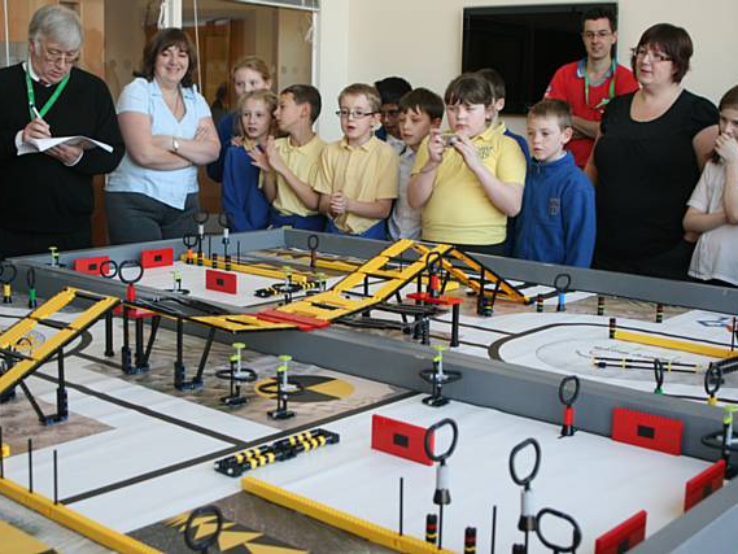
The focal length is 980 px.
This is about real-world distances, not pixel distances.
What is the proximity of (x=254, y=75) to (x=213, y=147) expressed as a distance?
1.00 meters

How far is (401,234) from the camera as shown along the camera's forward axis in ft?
15.2

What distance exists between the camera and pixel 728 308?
3.16 meters

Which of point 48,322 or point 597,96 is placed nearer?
point 48,322

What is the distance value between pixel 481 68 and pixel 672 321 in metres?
4.44

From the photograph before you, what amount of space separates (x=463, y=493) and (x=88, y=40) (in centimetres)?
560

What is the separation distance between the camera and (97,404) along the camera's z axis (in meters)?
2.12

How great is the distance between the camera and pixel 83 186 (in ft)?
13.4

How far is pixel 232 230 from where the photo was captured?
495 cm

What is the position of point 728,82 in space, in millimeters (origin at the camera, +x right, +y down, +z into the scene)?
(2201, -1192, 6053)

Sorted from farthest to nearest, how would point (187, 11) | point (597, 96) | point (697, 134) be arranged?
point (187, 11), point (597, 96), point (697, 134)

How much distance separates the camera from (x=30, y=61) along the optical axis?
13.0 ft

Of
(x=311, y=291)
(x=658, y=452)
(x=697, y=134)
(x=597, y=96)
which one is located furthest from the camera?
(x=597, y=96)

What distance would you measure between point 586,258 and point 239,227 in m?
1.76

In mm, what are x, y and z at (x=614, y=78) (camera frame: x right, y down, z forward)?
(1352, -1094, 5443)

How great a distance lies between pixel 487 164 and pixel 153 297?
5.95 feet

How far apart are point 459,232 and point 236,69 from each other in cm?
208

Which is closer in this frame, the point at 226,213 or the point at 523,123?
the point at 226,213

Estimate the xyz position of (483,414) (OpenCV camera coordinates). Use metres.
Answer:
(0.24, 0.29, 2.09)

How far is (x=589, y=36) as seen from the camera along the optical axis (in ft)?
17.6

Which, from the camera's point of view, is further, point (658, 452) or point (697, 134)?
point (697, 134)

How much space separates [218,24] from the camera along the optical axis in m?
7.27

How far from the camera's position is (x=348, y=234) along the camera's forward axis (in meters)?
4.62
